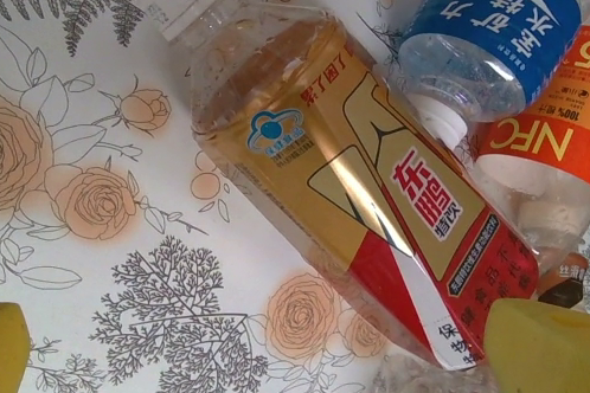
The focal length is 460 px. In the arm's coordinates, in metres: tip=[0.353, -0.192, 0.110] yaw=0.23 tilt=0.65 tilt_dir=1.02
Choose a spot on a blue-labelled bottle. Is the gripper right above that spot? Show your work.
Blue-labelled bottle: pixel (488, 36)
Where the gripper would land: (138, 244)
Gap right in the image ≈ 0.128 m
Gap up in the image ≈ 0.079 m
Image right, in the arm's axes = (cos(yaw), sin(yaw)) = (cos(0.23), sin(0.23)) = (0.974, 0.228)
Image up, in the arm's axes = (-sin(yaw), cos(yaw)) = (-0.228, 0.974)
Move = gap right * image right + gap up * image up = 0.128 * (0.974, 0.228) + 0.079 * (-0.228, 0.974) = (0.107, 0.106) m
Goal = tip + move = (0.353, -0.192) + (0.107, 0.106) = (0.460, -0.086) m
Length of the move = sqrt(0.107^2 + 0.106^2) = 0.151 m
Lined up (within 0.02 m)? 0.151 >= 0.02, so no
